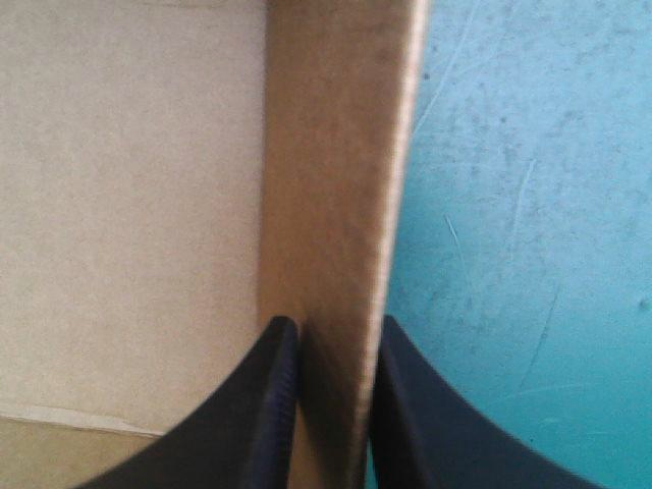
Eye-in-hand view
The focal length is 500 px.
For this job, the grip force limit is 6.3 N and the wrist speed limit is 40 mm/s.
1. the depth at point column 432, row 169?
About 185 millimetres
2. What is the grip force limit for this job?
The grip force limit is 6.3 N.
3. How far does point column 444, row 116 lie from the point of view of this shot?
About 181 millimetres
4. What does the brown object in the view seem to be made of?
Cardboard or brown paper
5. How far does the box at column 123, row 184 lie from the point of view of this shot?
About 187 millimetres
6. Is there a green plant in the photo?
No, there is no plant in the photo.
7. What's the range from the camera to point column 159, row 397?
About 200 millimetres
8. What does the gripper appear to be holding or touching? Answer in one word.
Cardboard
